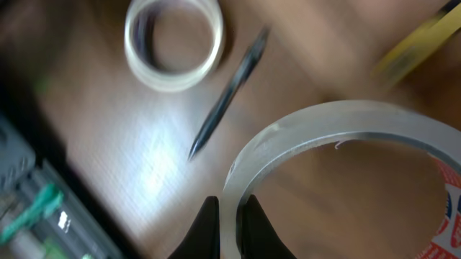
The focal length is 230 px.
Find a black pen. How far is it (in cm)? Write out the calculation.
Location: (253, 55)
Edge pixels: (189, 160), (268, 30)
Span in pixels = sqrt((268 - 189)**2 + (160 - 30)**2) = 152 px
True span ~ 14.9 cm
Distance from the camera = focal length * true span / span in pixels = 230 * 14.9 / 152 = 22.5 cm
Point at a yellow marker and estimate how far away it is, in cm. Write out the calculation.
Location: (433, 33)
Edge pixels: (412, 32), (430, 54)
Span in pixels = sqrt((430 - 412)**2 + (54 - 32)**2) = 28 px
True span ~ 2.4 cm
Distance from the camera = focal length * true span / span in pixels = 230 * 2.4 / 28 = 19.7 cm
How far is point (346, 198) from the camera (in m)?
0.23
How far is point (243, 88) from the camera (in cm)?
22.8
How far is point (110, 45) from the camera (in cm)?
23.8
